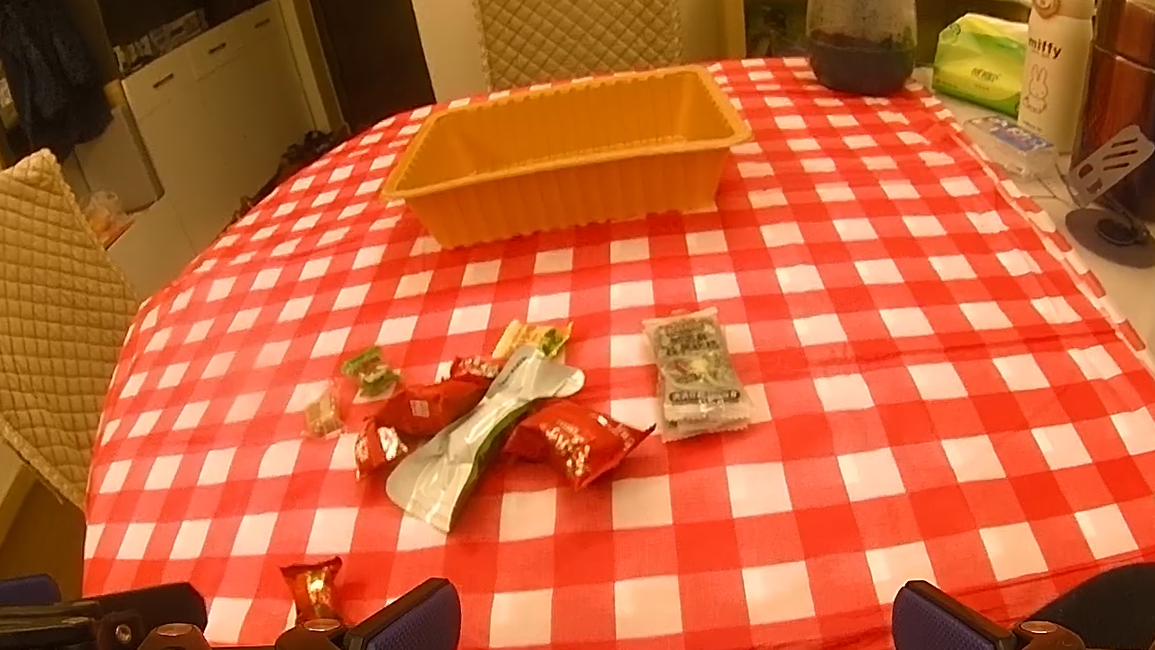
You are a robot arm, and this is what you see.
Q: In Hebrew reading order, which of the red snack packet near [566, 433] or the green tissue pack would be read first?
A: The green tissue pack
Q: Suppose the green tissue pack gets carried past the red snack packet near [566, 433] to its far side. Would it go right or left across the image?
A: Left
